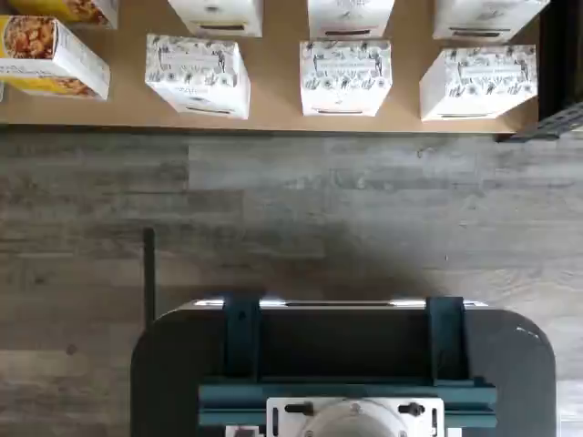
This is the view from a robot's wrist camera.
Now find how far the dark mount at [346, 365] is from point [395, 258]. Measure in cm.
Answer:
36.8
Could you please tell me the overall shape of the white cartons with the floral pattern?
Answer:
Box-shaped, with rectangular faces
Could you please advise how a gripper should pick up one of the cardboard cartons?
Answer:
Grip it gently by two opposite sides so that the cardboard isn't crushed.
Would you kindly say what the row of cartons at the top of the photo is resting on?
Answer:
A flat brown surface
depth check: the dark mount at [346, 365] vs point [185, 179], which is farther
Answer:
point [185, 179]
